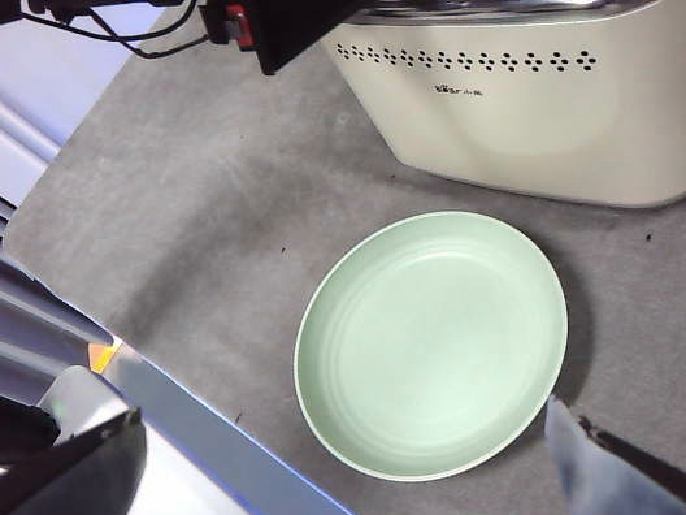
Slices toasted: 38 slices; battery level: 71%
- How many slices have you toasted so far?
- I have toasted 38 slices so far.
- What is the projected distance from the fingertips to the plate at <431, 341> along the approach direction (centimetres)? Format: JSON
- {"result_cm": 26.4}
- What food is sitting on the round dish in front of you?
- There is no food on the dish; it's empty.
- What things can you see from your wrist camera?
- I can see a pale green plate, a cream-colored appliance with rows of small holes, a grey surface, some black cables, and parts of my gripper.
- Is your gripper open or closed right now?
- It's open.
